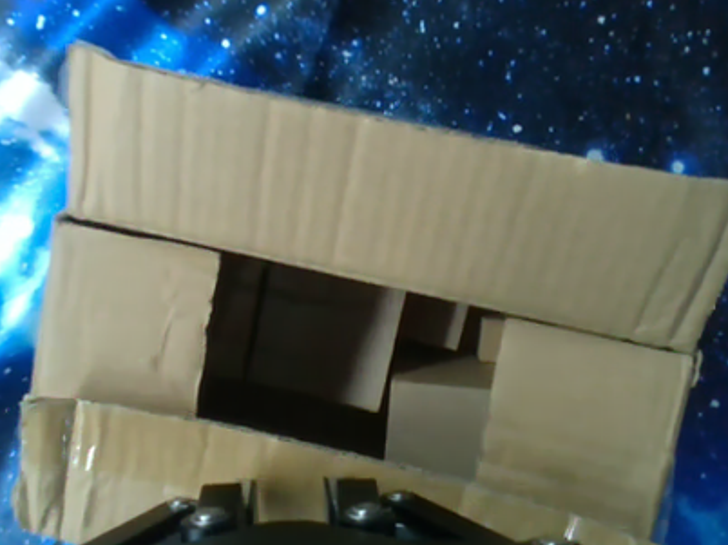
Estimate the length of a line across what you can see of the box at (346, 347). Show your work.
Physical span ≈ 20.5 cm
Opposite edges: (47, 287), (677, 415)
Span in the image = √((677 - 47)² + (415 - 287)²) = 643 px
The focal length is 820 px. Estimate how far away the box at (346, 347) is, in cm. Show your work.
Depth = focal length × physical span / span in the image = 820 × 20.5 / 643 = 26.1 cm
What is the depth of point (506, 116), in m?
0.386
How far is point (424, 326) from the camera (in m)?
0.373
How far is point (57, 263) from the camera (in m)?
0.270
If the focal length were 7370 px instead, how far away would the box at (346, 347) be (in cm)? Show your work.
Depth = focal length × physical span / span in the image = 7370 × 20.5 / 643 = 235.0 cm
